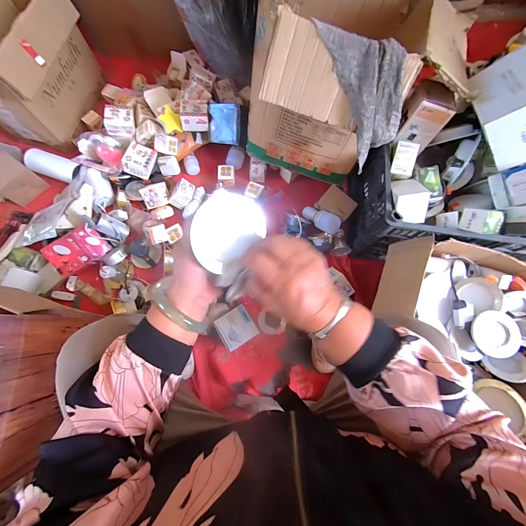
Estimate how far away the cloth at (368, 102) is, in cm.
51.2
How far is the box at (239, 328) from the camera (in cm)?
72.6
